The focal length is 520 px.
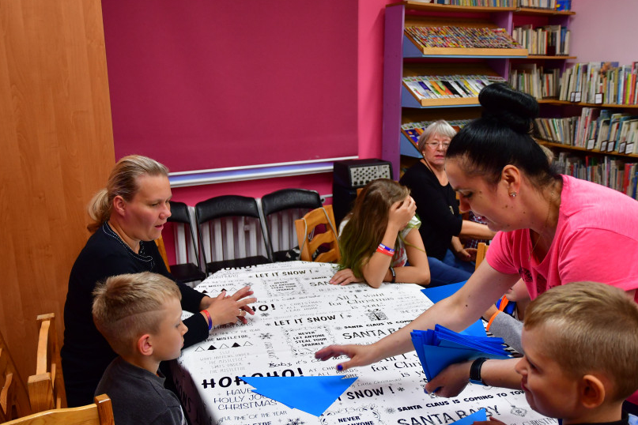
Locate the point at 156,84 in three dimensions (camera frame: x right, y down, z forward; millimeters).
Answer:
(-1138, -892, 3598)

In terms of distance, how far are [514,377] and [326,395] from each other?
513 millimetres

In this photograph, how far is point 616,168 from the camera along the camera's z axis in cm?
447

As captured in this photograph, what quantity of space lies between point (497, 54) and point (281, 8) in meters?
1.84

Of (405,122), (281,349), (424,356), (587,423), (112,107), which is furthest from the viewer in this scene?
(405,122)

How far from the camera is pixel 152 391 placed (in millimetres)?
1389

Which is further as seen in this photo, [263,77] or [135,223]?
[263,77]

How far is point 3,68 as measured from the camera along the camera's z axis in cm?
253

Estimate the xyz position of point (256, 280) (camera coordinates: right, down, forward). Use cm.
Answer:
(-29, 32, 241)

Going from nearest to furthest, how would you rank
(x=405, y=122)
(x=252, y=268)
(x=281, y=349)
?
1. (x=281, y=349)
2. (x=252, y=268)
3. (x=405, y=122)

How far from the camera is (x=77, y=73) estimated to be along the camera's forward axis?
269 centimetres

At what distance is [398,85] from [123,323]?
338 cm

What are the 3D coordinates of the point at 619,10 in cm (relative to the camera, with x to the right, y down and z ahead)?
(271, -183, 477)

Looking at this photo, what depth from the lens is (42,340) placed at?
1551 mm

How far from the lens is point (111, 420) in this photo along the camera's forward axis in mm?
1234

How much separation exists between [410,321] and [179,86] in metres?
2.51

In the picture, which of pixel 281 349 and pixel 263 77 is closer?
pixel 281 349

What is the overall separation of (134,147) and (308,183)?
143 centimetres

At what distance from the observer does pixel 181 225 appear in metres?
3.81

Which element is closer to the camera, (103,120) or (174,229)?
(103,120)

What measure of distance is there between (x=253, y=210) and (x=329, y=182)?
82 cm

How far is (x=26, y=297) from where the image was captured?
9.30 ft

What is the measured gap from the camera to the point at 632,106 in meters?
4.22
